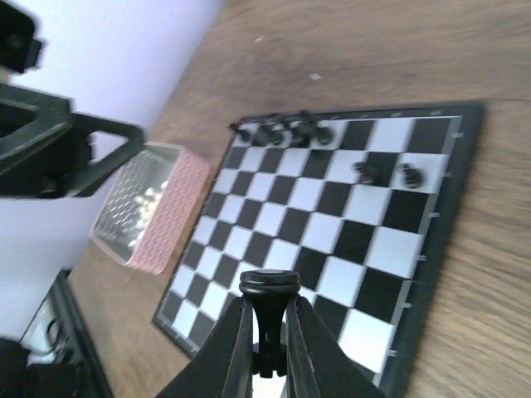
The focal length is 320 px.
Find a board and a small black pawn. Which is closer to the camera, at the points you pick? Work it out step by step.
Board: at (286, 207), depth ≈ 31.5 cm
Small black pawn: at (413, 178), depth ≈ 23.9 cm
Depths: 23.9 < 31.5
Answer: small black pawn
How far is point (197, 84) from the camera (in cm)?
60.5
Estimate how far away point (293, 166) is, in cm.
33.1
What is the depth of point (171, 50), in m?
0.715
